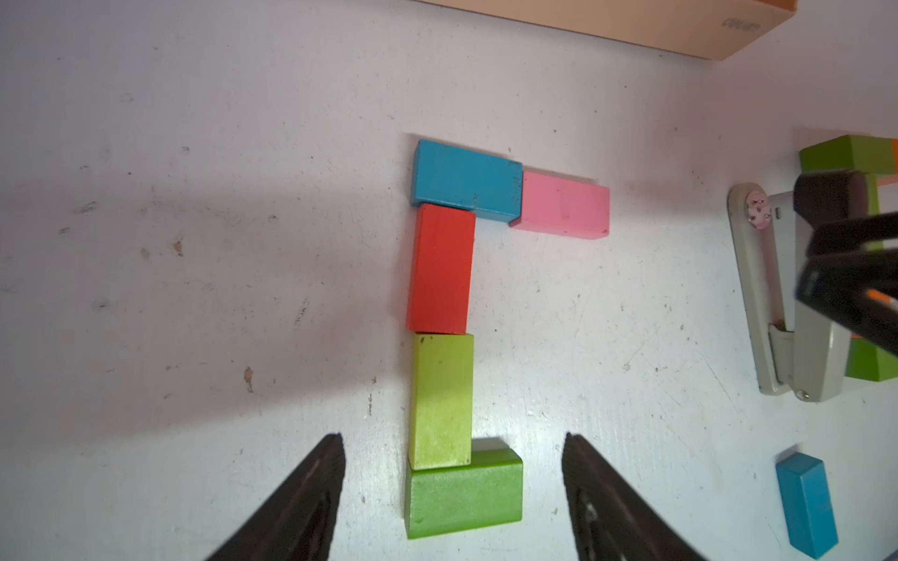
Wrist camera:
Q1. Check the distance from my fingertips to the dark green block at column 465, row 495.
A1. 3.0 inches

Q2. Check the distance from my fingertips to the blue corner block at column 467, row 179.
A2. 4.7 inches

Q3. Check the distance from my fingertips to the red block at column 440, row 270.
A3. 3.2 inches

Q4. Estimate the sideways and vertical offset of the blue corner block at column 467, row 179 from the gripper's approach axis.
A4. right 0.3 inches, up 2.2 inches

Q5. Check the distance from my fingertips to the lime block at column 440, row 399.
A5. 2.3 inches

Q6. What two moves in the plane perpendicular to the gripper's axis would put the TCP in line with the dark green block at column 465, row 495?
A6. right 0.3 inches, down 2.8 inches

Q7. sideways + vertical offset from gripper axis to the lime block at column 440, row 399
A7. left 0.2 inches, down 1.2 inches

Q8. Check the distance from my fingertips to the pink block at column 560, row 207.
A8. 5.3 inches

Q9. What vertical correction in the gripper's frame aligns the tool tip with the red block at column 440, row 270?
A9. up 0.8 inches

